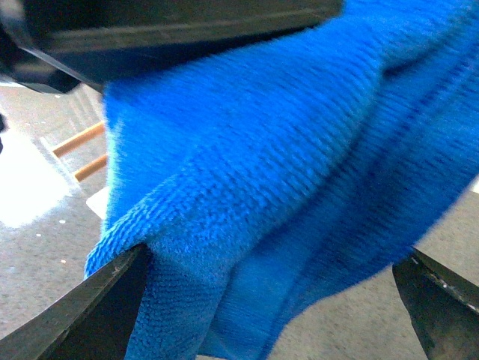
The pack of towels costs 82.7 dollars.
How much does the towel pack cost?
82.7 dollars

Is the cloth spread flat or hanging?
The cloth is hanging in loose folds.

how to center the jaws on the black bar at (171,26)? left or right, up or down, how much
Report lengths in cm.
Left by 2.5 cm, then up by 6.7 cm

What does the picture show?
A bright blue cloth hangs close to the camera near black gripper parts, above a speckled grey surface.

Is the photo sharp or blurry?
Blurry in places

